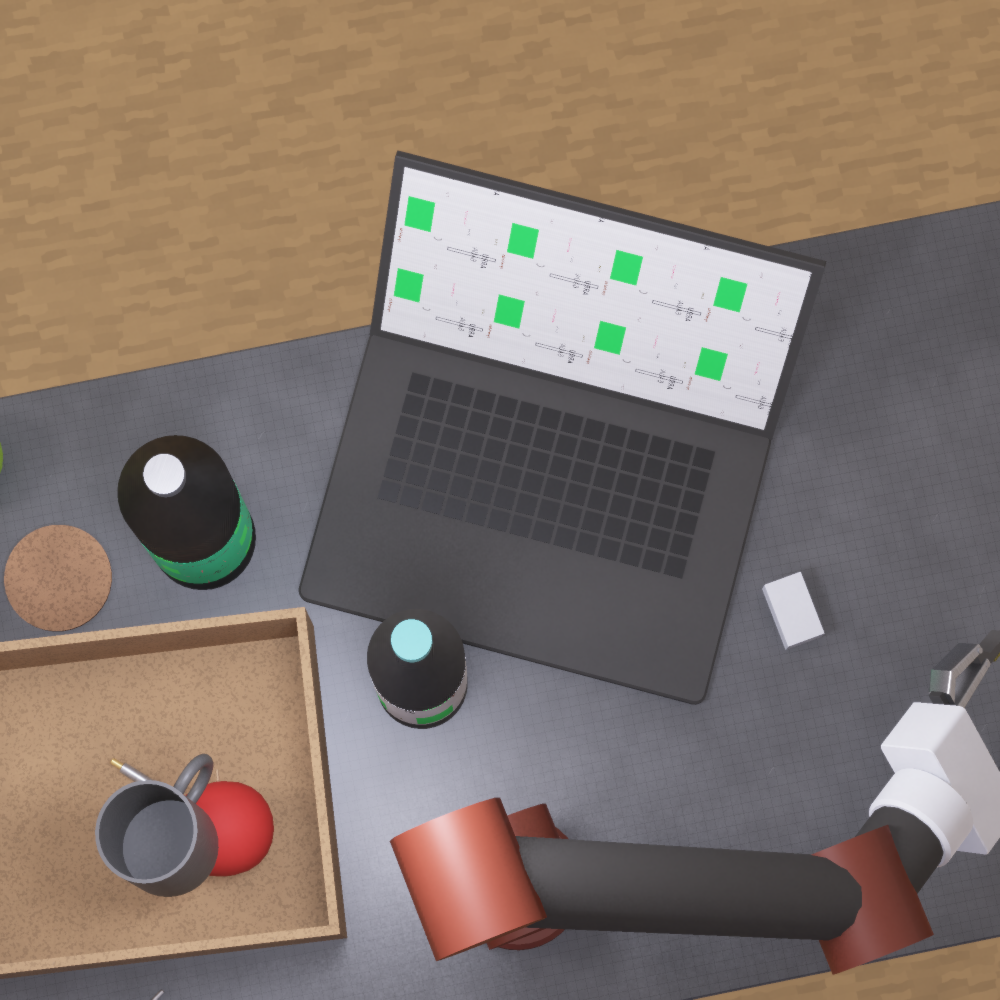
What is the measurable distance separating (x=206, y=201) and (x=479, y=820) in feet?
5.212

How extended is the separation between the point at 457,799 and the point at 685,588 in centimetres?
25.8

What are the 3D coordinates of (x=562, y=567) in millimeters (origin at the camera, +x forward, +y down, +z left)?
(2617, 56, -52)

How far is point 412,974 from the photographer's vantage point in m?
2.573

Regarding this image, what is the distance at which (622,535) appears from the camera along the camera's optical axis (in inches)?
103.15

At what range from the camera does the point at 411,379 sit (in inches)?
104.02

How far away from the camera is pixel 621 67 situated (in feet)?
11.965

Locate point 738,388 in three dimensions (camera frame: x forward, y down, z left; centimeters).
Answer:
(259.5, -9.2, -19.7)

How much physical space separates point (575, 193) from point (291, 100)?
13.66 inches

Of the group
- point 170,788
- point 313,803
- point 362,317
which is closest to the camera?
point 170,788

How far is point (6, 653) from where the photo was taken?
2512 millimetres

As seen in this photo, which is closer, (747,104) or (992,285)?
(992,285)

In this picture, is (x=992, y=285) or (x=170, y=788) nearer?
(x=170, y=788)

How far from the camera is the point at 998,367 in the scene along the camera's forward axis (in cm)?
265.6

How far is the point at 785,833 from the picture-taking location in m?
2.592

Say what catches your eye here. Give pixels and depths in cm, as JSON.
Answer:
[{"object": "plug", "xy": [129, 771], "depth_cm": 258.9}, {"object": "coaster", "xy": [58, 578], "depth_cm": 262.4}]

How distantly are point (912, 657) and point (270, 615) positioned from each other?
1.771ft

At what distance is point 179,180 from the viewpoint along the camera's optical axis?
362.5cm
